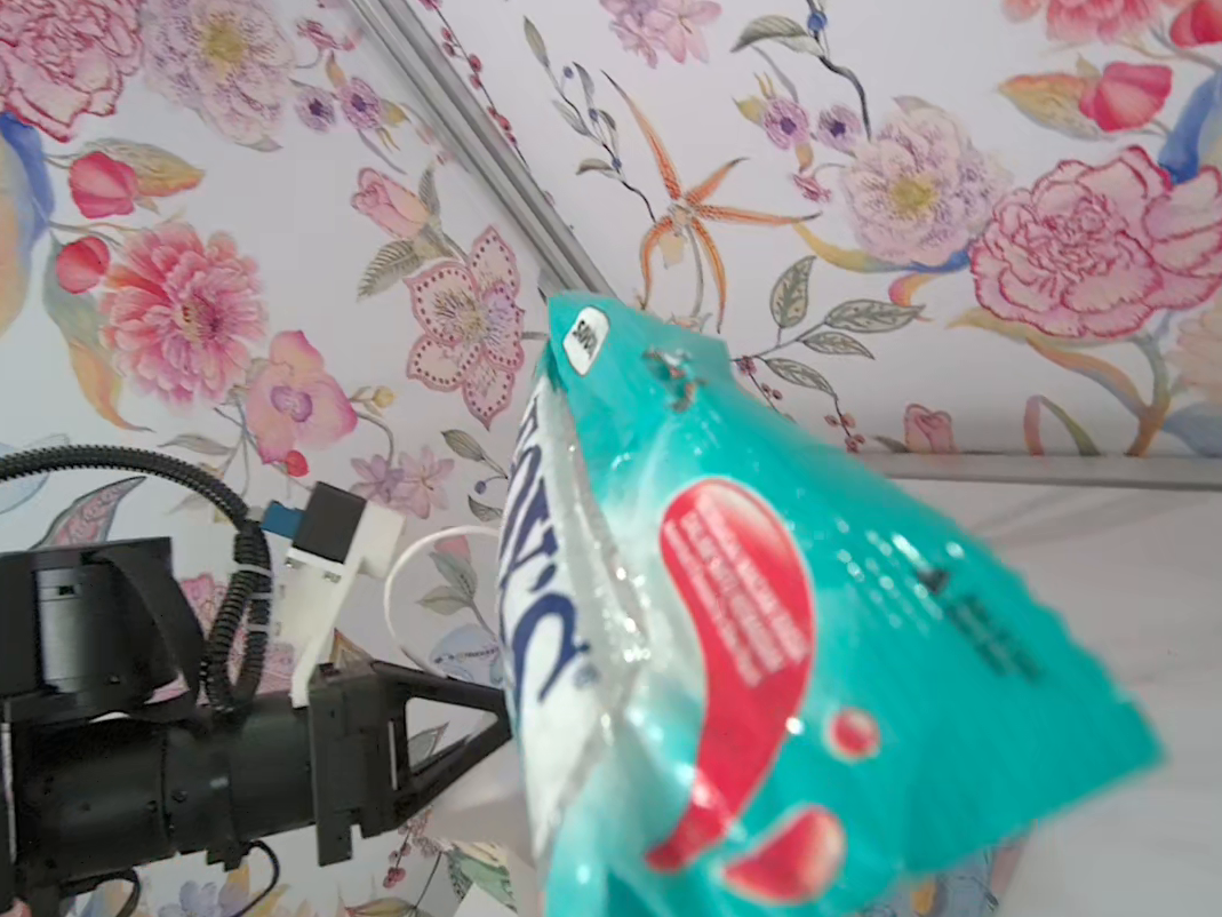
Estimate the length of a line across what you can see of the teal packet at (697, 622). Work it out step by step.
Actual size ≈ 5.2 cm
Edge pixels: (505, 648), (1020, 579)
Size in the image = √((1020 − 505)² + (648 − 579)²) = 520 px
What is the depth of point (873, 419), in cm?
73.0
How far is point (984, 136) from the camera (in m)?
0.490
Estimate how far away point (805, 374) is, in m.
0.745
